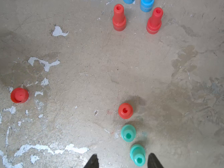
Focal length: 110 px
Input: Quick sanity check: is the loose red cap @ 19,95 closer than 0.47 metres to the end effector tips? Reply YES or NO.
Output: YES
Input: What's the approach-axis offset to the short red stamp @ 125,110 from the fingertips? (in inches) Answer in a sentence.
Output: Counting only the direction the gripper points, the short red stamp @ 125,110 is ahead of the jaw tips by 3.4 inches.
